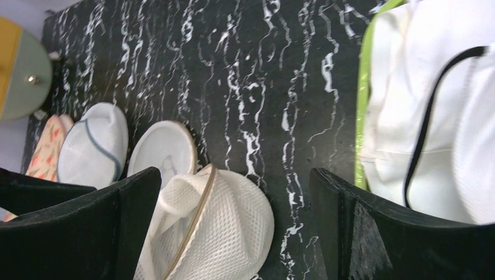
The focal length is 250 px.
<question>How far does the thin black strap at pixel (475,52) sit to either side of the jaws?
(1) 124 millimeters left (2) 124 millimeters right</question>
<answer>(2)</answer>
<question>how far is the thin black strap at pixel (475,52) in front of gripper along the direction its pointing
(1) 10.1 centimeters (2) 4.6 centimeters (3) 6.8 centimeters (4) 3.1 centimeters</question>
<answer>(4)</answer>
